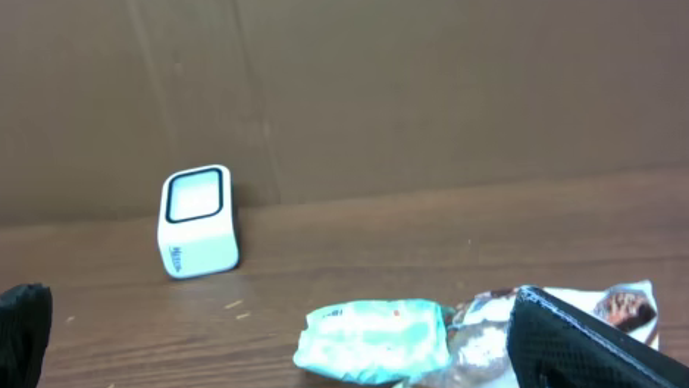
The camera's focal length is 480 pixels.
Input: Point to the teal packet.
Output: 376,337
